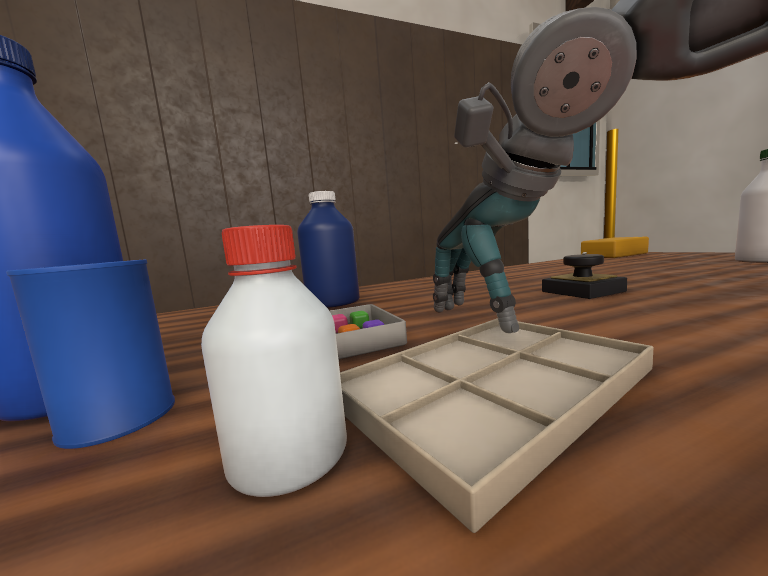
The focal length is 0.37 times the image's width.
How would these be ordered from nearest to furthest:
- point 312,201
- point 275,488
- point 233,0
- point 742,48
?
point 275,488, point 742,48, point 312,201, point 233,0

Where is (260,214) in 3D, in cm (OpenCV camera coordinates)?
(-64.5, -38.4, 158.8)

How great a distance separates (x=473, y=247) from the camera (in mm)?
290

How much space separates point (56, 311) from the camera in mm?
189

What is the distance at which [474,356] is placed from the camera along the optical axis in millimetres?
269

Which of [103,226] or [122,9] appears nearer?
[103,226]

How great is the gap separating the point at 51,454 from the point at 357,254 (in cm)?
163.7

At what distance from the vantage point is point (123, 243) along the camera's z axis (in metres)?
1.394

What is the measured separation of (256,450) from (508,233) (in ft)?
7.604

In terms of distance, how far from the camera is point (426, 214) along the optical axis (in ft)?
6.365

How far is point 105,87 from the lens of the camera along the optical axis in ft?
4.296

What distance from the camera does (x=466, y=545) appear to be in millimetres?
118

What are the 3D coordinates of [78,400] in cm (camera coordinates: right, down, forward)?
(-19.9, 7.3, 19.8)

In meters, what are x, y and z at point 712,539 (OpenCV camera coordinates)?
(0.122, 0.094, 0.113)

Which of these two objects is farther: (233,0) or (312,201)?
(233,0)

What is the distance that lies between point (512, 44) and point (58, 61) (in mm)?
2430

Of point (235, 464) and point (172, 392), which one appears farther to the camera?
point (172, 392)

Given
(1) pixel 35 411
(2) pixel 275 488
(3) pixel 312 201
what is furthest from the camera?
(3) pixel 312 201

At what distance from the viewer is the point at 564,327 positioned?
36.2cm

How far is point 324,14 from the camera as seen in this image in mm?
1590

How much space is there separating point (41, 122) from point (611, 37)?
41.6cm

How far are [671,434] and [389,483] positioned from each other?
0.523 feet

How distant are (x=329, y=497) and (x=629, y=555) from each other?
121mm
